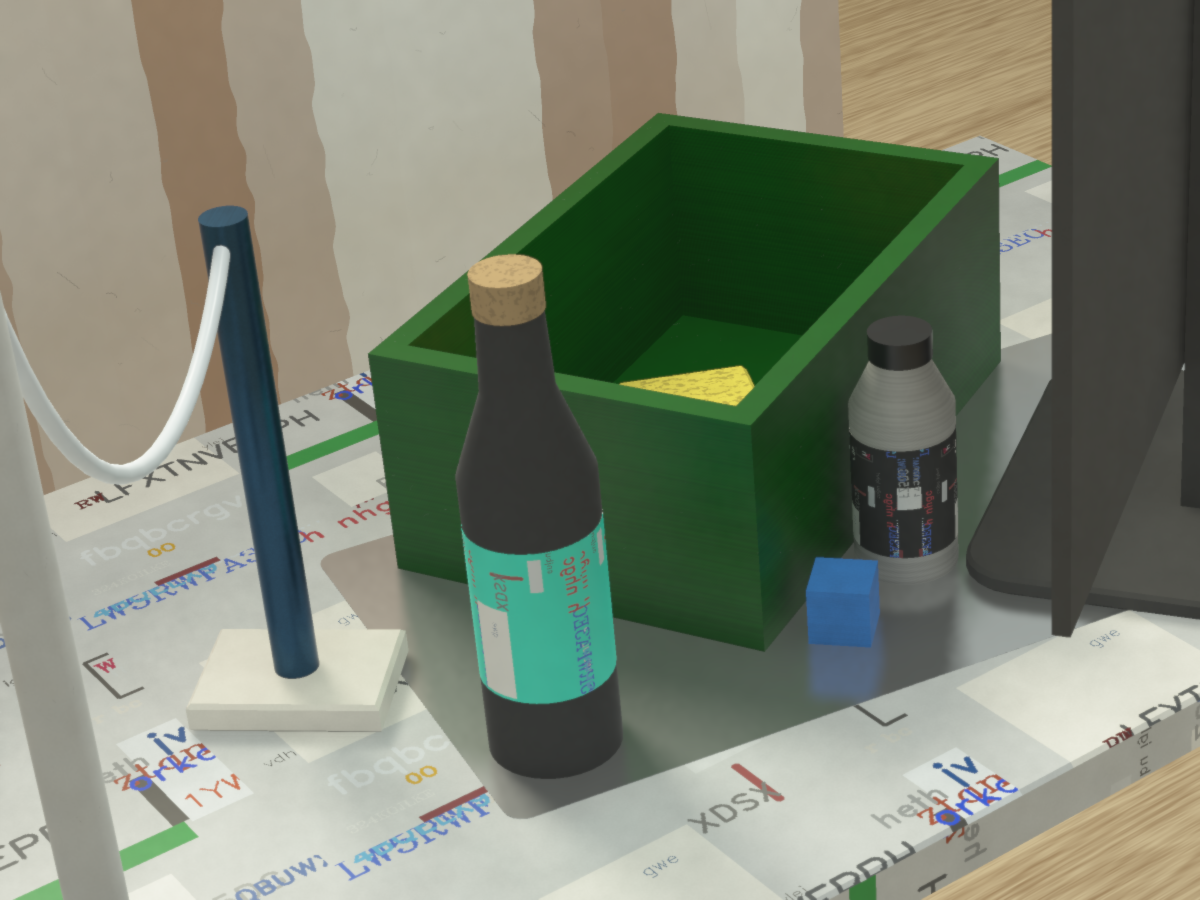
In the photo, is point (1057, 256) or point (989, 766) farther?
point (989, 766)

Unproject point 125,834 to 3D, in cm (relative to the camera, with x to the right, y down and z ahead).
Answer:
(-20.5, 16.6, 118.1)

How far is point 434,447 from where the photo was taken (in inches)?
51.16

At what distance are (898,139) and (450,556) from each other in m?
2.592

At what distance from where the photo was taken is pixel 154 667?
4.239 ft

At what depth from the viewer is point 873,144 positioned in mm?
1453

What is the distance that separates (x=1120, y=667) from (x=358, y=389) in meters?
0.486

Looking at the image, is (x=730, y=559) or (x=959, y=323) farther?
(x=959, y=323)

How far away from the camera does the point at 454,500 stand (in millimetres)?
1310

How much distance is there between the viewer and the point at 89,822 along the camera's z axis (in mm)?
951

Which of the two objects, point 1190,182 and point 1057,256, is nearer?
point 1057,256

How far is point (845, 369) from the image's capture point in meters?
1.288

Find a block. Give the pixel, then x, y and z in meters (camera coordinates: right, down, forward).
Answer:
(843, 602), at (0.111, 0.069, 1.248)

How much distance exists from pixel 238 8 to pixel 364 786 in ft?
1.855

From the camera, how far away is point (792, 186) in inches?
58.22

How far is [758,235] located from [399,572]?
11.88 inches

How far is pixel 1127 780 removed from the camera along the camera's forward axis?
119.6 centimetres

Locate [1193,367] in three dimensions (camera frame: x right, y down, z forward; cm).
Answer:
(27.8, -3.9, 128.3)
